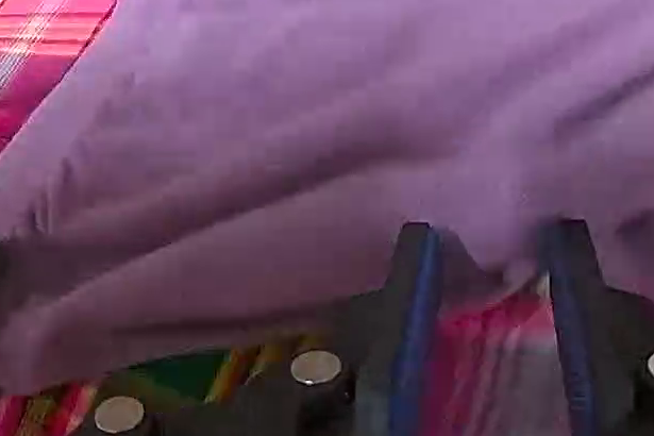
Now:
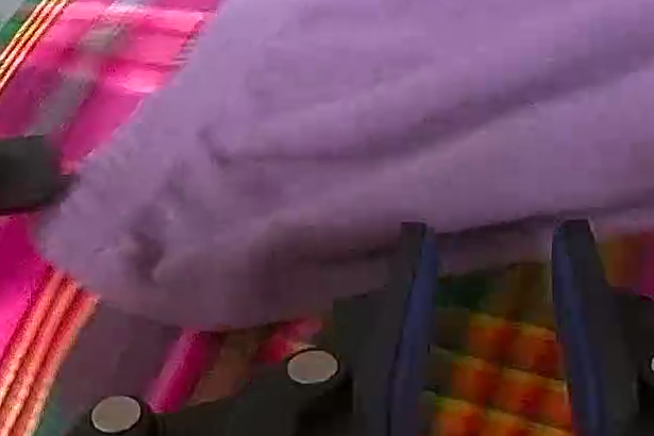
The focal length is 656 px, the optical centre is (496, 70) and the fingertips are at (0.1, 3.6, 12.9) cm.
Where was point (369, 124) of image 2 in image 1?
[146, 219]
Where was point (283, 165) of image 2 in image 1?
[82, 252]
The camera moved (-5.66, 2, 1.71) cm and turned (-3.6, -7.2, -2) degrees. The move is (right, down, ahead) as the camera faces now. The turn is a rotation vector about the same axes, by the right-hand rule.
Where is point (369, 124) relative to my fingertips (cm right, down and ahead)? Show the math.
In image 1: (146, 219)
Lens distortion: too large to triangulate
Estimated depth ≈ 15.6 cm
Right of the camera = (x − centre x) × depth ÷ focal length = (369 − 496) × 15.6 ÷ 656 = -3.0 cm
Down from the camera = (y − centre y) × depth ÷ focal length = (124 − 70) × 15.6 ÷ 656 = 1.3 cm
From the fingertips = (right, down, depth) − fingertips = (-3.0, 1.3, 15.6) − (0.1, 3.6, 12.9) = (-3.1, -2.3, 2.7) cm
Between the fingers? no
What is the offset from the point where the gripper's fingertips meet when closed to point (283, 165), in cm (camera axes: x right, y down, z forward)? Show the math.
In image 1: (82, 252)
Lens distortion: too large to triangulate
Estimated depth ≈ 15.9 cm
Right of the camera ≈ -5.4 cm
Down from the camera ≈ 2.4 cm
From the fingertips = (right, down, depth) − fingertips = (-5.4, 2.4, 15.9) − (0.1, 3.6, 12.9) = (-5.5, -1.2, 3.0) cm
Between the fingers? no
